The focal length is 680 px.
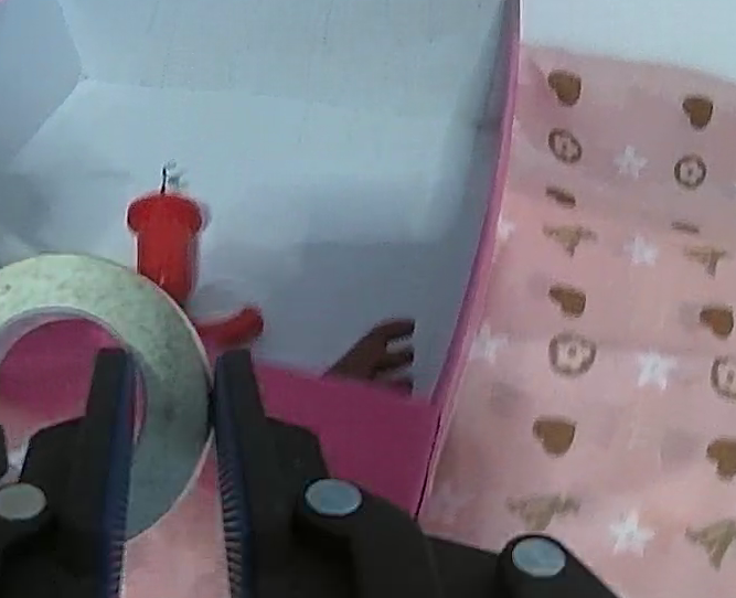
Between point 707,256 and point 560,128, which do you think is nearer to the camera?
point 707,256

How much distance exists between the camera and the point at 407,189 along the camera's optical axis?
13.83 inches

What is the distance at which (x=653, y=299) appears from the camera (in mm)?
312

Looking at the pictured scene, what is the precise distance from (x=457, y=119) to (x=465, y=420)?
0.606 feet

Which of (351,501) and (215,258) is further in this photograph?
(215,258)

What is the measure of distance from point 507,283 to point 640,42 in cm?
15.8

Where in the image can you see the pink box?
(74,372)

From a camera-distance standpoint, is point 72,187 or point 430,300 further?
point 72,187

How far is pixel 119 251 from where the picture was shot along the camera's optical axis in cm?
32.6

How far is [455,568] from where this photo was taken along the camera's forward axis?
0.08 meters

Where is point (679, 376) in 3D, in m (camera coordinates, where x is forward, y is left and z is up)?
(0.278, -0.140, -0.038)

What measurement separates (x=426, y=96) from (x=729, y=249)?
19.3cm

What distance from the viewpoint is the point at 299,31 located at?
1.176 feet

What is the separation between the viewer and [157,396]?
0.12 meters

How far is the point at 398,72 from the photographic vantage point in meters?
0.36

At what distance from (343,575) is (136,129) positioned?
0.37m

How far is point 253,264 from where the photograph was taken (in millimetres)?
321

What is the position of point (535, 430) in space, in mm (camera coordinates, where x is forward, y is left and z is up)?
(267, -70, -53)

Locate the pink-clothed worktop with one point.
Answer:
(693, 390)
